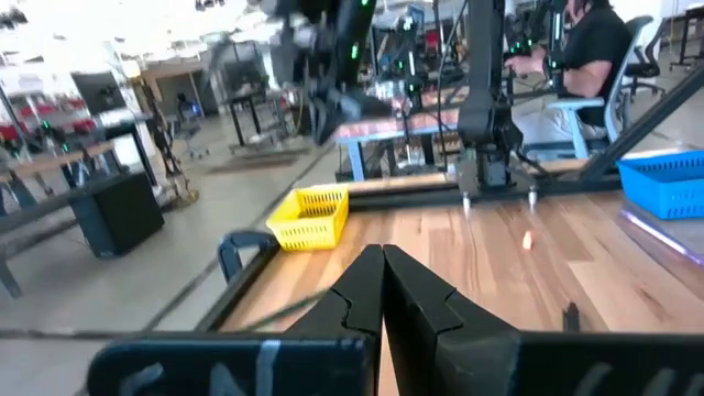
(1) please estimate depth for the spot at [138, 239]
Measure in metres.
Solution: 3.03 m
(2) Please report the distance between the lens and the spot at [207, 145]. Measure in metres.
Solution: 4.94 m
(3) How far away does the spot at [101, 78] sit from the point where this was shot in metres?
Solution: 3.44 m
